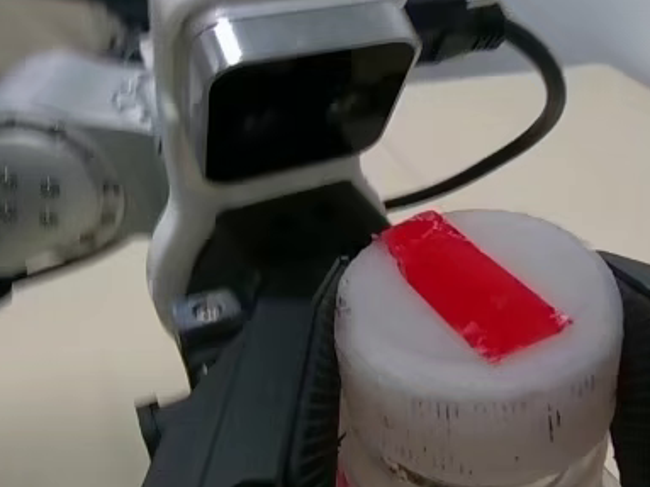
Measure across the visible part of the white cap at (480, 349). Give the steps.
Physical size ≈ 3.4 cm
Edges: (338, 349), (618, 349)
Size in pixels = 618 - 338 = 280 px
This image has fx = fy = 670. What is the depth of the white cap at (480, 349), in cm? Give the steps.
Depth = focal length * physical size / size in pixels = 670 * 3.4 / 280 = 8.1 cm
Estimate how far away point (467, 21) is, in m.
0.136
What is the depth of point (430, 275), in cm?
8.9
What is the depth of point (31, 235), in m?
0.206
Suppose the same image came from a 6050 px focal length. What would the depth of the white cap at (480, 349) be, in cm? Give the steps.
Depth = focal length * physical size / size in pixels = 6050 * 3.4 / 280 = 73.5 cm
